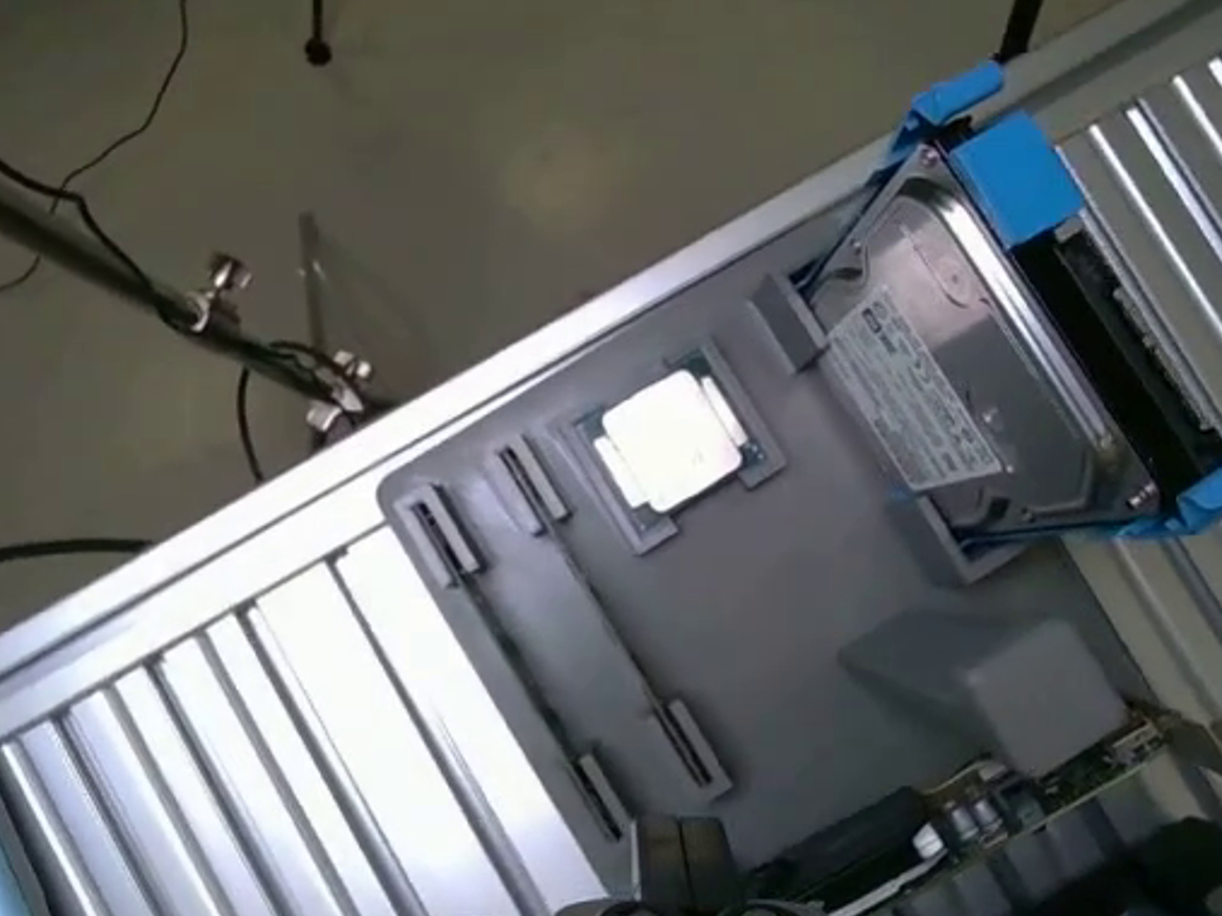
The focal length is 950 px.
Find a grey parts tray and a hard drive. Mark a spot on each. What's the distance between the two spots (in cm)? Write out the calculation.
Grey parts tray: pixel (654, 639), depth: about 35.0 cm
Hard drive: pixel (996, 427), depth: about 24.9 cm
Difference across the image: about 11.1 cm
Depth difference = 35.0 - 24.9 = 10.1 cm
Total distance = sqrt(difference across the image^2 + depth difference^2) = sqrt(11.1^2 + 10.1^2) = 15.0 cm
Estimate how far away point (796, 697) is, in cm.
34.8
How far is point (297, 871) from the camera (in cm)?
35.4
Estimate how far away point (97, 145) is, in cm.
127.9
